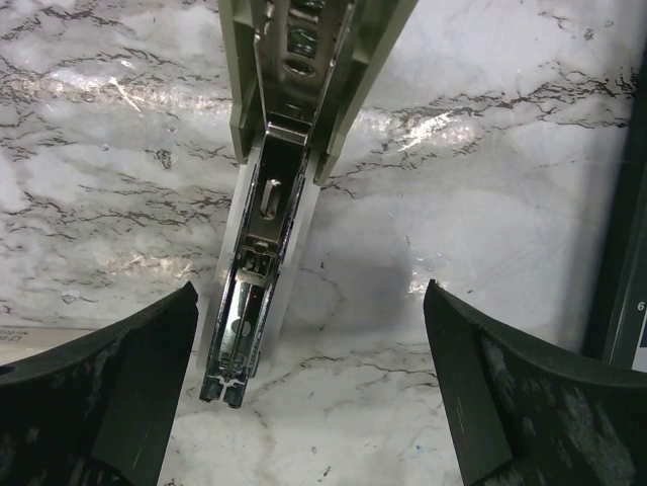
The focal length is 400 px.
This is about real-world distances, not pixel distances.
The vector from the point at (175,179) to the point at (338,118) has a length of 0.076m.
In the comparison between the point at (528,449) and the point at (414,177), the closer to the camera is the point at (528,449).
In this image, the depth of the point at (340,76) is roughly 0.091m.
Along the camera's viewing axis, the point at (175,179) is 0.150m out.
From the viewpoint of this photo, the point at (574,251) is 0.167m away.
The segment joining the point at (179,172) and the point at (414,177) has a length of 0.090m.
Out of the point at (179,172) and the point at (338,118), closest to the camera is the point at (338,118).
